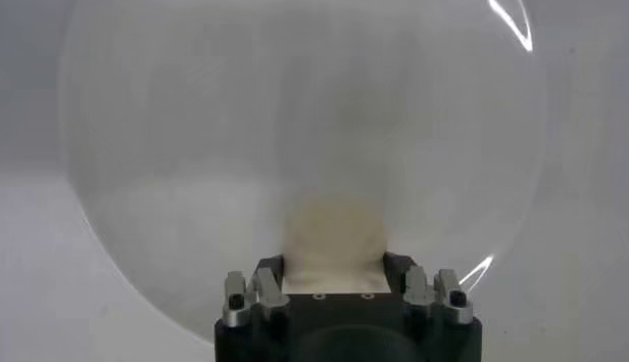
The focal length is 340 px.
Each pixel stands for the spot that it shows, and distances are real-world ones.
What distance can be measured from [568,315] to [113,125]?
40.6 cm

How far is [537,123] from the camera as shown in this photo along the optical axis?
0.244 meters

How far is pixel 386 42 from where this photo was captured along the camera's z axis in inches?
9.04

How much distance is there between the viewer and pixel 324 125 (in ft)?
0.747

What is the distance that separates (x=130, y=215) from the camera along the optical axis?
203 mm

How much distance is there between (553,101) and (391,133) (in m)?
0.149

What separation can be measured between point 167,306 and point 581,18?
379 millimetres

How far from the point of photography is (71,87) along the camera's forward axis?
0.180 m

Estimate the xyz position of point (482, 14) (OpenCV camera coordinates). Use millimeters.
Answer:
(115, -113, 228)

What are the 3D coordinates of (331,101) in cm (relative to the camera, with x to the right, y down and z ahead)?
(1.1, -5.3, 22.7)

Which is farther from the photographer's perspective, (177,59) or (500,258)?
(500,258)

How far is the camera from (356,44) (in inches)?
8.89

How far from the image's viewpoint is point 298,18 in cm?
21.4

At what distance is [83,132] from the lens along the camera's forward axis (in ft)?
0.611

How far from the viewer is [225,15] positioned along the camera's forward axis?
0.204m

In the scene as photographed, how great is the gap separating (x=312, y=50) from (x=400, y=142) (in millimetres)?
88

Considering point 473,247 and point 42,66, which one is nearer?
point 42,66

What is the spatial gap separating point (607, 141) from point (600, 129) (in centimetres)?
1.4

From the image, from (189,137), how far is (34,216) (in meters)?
0.102

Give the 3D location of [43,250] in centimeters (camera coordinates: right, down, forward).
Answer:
(-16.4, 4.2, 20.3)

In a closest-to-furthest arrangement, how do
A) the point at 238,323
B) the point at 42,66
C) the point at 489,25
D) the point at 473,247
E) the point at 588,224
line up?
the point at 238,323, the point at 42,66, the point at 489,25, the point at 473,247, the point at 588,224

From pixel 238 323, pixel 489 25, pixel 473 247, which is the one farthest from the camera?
pixel 473 247

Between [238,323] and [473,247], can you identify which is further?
[473,247]
